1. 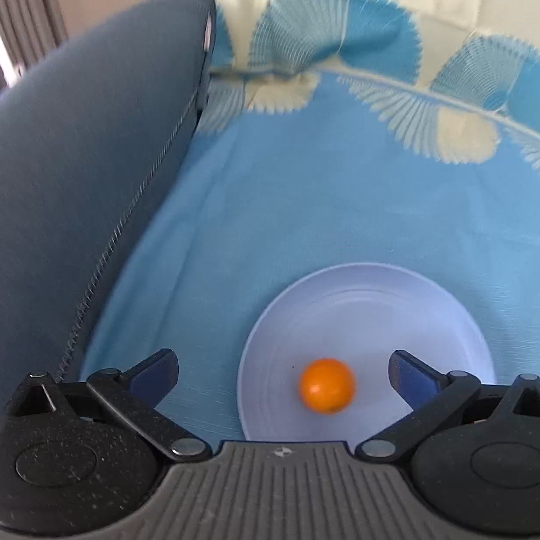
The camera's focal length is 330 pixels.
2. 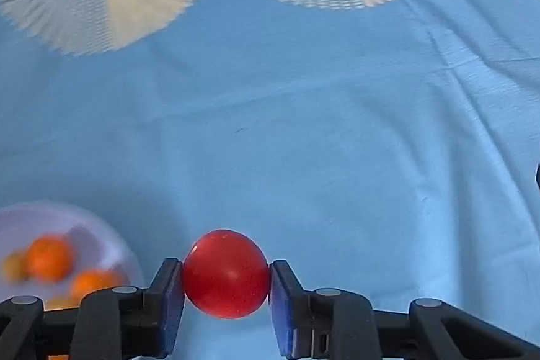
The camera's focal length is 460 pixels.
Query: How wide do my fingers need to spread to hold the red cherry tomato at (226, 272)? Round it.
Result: 3cm.
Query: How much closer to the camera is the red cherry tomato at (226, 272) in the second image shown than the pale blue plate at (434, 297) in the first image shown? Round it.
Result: 11cm.
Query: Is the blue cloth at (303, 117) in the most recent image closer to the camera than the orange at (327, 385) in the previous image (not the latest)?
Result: No.
